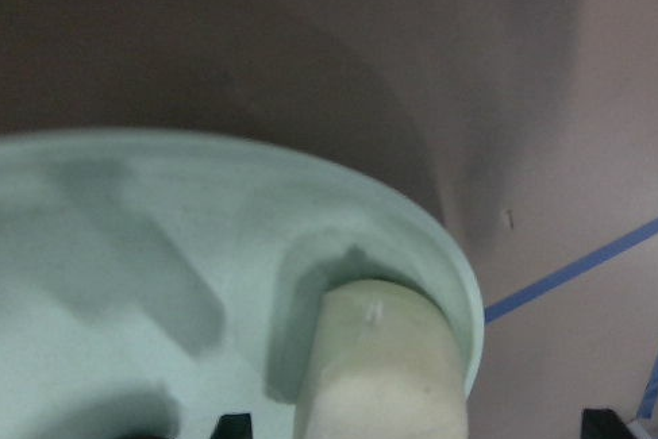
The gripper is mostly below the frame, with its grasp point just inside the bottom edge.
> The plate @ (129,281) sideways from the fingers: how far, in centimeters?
left: 6.2 cm
